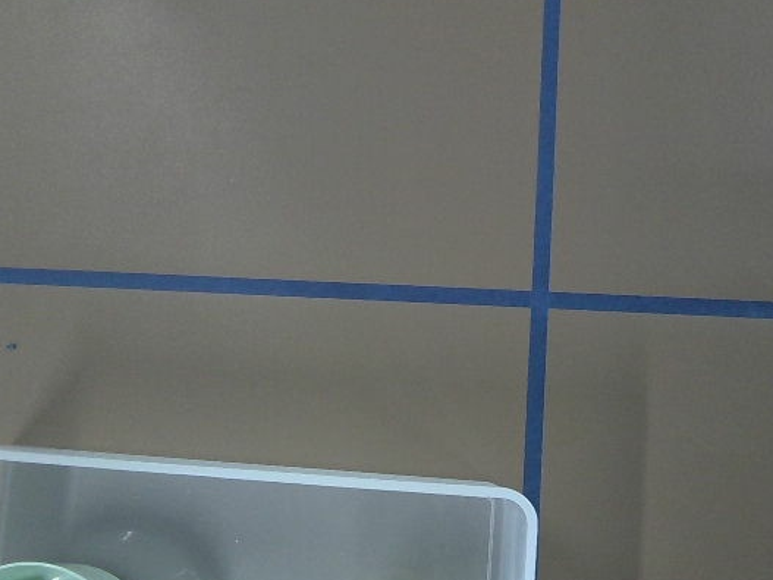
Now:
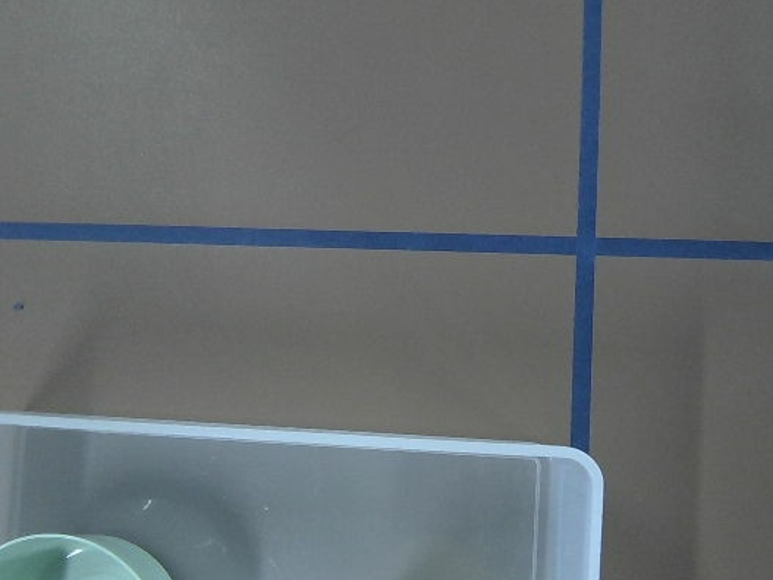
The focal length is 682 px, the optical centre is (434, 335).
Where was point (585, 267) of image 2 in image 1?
[539, 319]
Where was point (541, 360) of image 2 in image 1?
[497, 405]
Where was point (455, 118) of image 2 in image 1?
[422, 180]
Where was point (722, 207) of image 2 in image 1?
[664, 266]
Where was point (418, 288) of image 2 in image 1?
[385, 336]
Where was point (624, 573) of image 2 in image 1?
out of view
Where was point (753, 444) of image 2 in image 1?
[692, 486]
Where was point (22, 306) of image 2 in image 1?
[15, 346]
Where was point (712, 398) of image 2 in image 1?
[654, 443]
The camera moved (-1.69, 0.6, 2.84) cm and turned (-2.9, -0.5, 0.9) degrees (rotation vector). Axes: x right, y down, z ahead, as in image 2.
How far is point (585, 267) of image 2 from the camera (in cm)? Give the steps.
In image 1: (539, 319)
Lens distortion: small
Without the rotation = (539, 319) rotated by (2.9, 0.5, -0.9) degrees = (545, 283)
Shift in x = 545 - 585 = -40 px
Pixels from centre = 545 - 434 = 111 px
Depth = (focal length × move right - pixels from centre × move ahead) / shift = (682 × (-1.69) - 111 × 2.84) / (-40) = (-1152.58 - 315.24) / (-40) = -1467.82 / (-40) = 36.7 cm
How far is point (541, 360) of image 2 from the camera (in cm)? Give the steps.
In image 1: (497, 405)
Lens distortion: small
Without the rotation = (497, 405) rotated by (2.9, 0.5, -0.9) degrees = (504, 369)
Shift in x = 504 - 541 = -37 px
Pixels from centre = 504 - 434 = 70 px
Depth = (focal length × move right - pixels from centre × move ahead) / shift = (682 × (-1.69) - 70 × 2.84) / (-37) = (-1152.58 - 198.8) / (-37) = -1351.38 / (-37) = 36.5 cm
